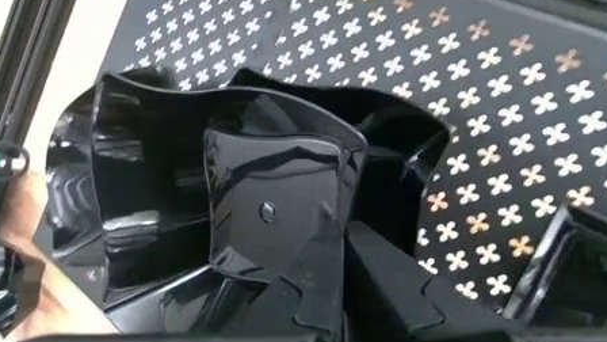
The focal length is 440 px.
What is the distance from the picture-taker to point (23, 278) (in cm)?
45.4

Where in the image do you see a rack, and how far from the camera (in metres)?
(602,284), 0.129 metres

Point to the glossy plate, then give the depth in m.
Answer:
(271, 208), 0.123 m

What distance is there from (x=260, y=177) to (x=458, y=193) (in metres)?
0.080

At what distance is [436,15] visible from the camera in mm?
167

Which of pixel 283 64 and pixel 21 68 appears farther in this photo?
pixel 21 68

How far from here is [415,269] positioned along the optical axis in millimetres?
77

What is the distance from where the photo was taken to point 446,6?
0.166m

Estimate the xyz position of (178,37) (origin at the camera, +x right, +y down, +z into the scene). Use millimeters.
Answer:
(-65, -69, 226)

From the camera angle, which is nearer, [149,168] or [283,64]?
[149,168]

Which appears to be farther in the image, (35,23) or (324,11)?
(35,23)

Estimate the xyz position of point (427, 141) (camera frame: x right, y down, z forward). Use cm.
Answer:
(3.8, -0.9, 13.6)

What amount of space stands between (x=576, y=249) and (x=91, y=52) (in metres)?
0.465

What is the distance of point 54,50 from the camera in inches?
18.75

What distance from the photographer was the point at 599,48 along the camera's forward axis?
0.469 ft

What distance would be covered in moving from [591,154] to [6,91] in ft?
1.862

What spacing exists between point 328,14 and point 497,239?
113 mm

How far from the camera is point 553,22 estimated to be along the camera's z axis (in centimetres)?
14.9

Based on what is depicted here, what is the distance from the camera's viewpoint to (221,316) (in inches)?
4.67
